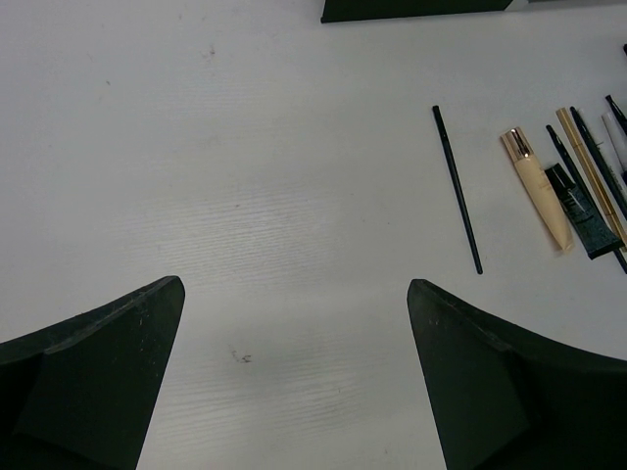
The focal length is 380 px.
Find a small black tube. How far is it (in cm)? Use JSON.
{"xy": [600, 240], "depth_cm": 35.0}
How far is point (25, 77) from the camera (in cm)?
32.8
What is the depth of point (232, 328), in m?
0.32
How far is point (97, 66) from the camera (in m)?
0.34
